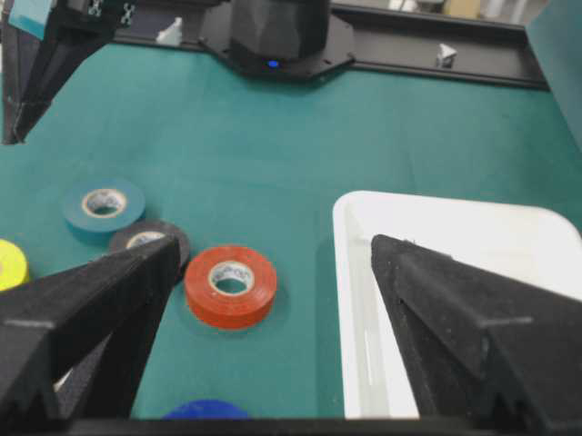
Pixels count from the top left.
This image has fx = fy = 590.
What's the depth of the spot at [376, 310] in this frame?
479 mm

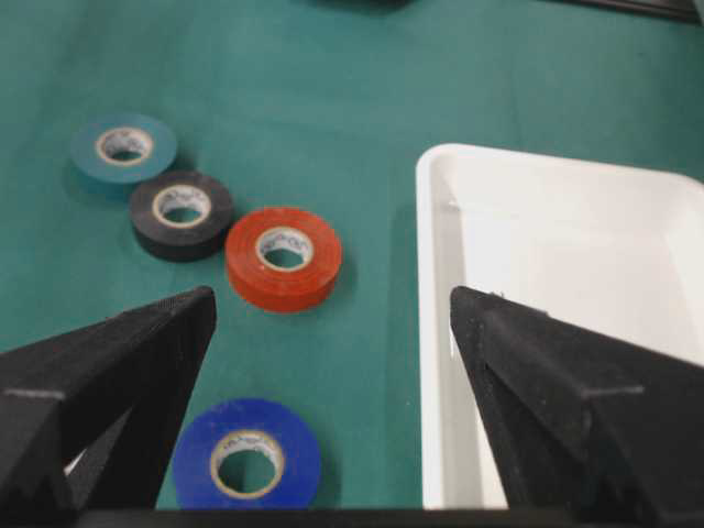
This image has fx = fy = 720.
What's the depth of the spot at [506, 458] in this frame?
122 mm

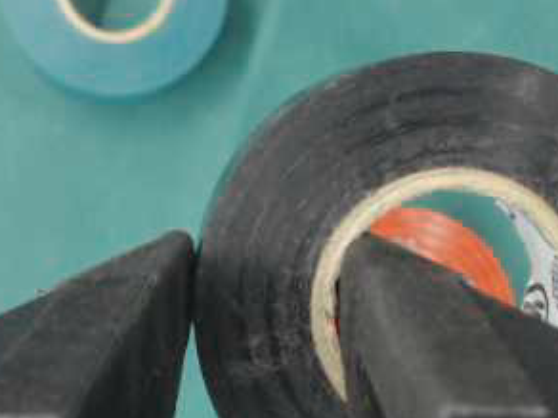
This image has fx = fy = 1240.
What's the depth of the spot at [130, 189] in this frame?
389 mm

